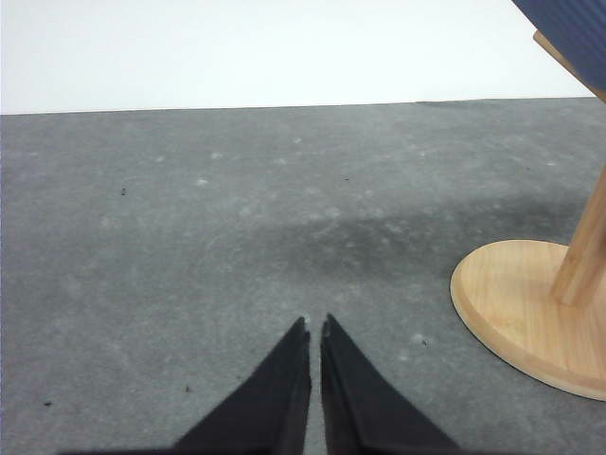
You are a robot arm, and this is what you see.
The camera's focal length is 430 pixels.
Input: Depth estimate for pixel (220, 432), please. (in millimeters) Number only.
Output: 73
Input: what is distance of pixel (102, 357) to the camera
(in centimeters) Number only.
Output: 26.2
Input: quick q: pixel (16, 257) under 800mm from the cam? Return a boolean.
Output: True
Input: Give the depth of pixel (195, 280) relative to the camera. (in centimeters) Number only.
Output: 32.8
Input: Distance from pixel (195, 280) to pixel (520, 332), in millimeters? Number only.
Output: 229
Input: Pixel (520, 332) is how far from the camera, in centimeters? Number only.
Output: 27.6
